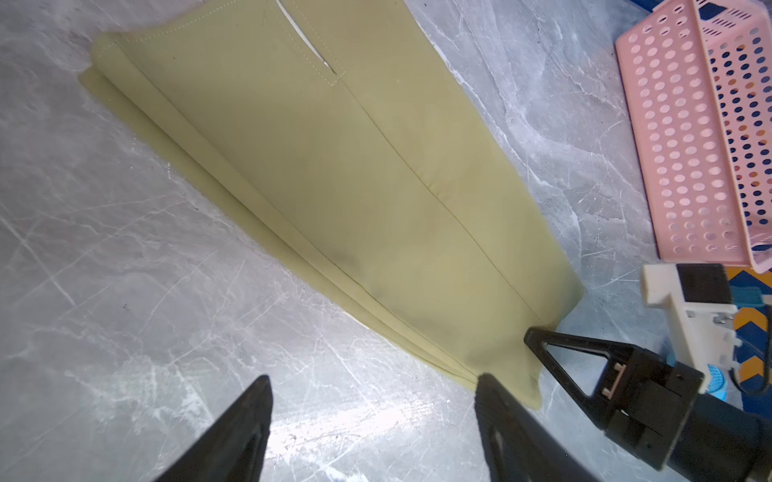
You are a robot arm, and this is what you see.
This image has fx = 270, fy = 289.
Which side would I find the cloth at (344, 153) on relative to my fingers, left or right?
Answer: left
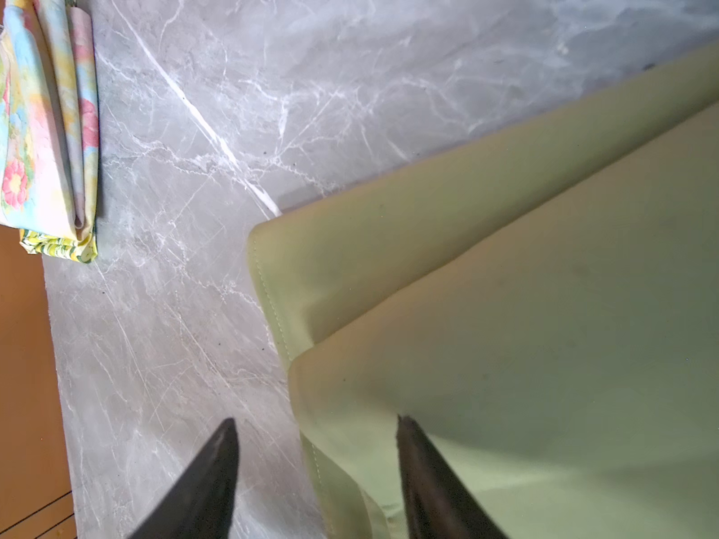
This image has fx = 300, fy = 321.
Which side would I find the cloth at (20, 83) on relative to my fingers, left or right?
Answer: left
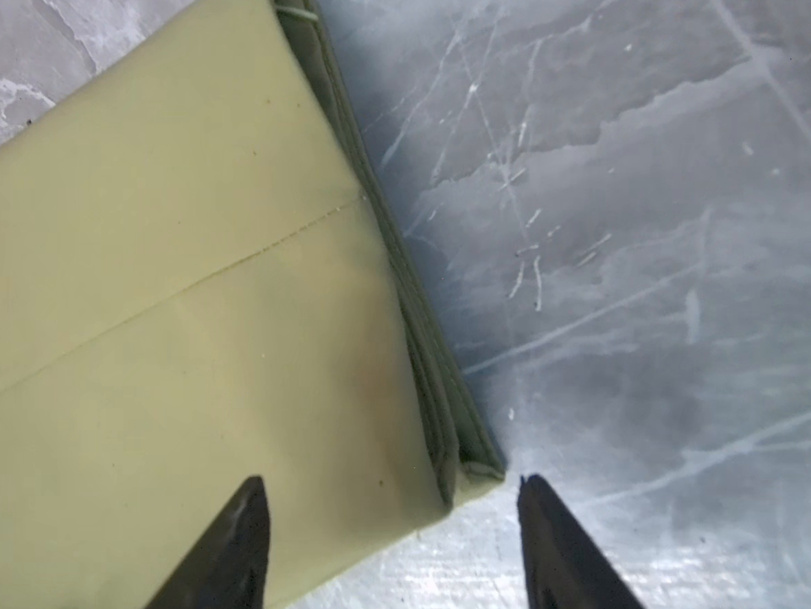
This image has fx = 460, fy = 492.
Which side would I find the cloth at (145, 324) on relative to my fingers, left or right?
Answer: left
